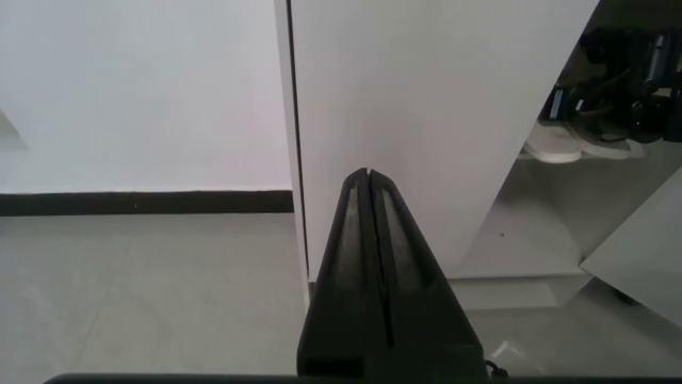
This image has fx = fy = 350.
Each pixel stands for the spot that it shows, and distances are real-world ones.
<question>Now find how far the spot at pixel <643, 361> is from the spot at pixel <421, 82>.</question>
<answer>Close to 608 millimeters.</answer>
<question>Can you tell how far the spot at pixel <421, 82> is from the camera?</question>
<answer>It's roughly 254 millimeters from the lens.</answer>
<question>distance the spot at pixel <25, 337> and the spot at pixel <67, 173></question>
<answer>Approximately 258 millimeters.</answer>
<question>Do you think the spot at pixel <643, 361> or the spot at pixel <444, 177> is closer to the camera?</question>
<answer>Closer: the spot at pixel <444, 177></answer>
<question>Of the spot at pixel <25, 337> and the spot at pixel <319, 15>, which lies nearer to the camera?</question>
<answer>The spot at pixel <319, 15> is closer.</answer>
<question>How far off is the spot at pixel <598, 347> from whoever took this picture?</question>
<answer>Depth: 542 millimeters.</answer>
